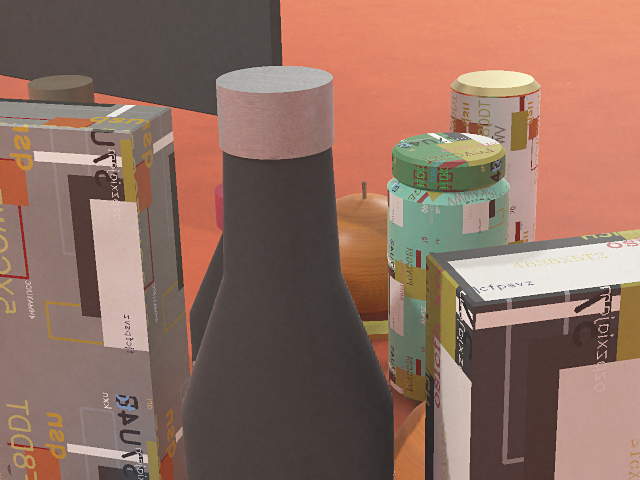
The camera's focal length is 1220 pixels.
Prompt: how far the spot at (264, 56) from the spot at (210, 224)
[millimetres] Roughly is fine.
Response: 313

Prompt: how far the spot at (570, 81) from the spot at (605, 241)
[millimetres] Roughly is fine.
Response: 972

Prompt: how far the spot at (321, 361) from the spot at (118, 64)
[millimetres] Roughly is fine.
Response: 381

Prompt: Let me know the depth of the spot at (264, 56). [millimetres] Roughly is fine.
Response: 593

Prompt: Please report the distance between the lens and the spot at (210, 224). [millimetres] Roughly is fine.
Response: 892

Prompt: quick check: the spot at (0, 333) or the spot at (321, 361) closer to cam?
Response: spot at (321, 361)

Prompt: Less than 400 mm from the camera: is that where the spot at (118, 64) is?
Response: no

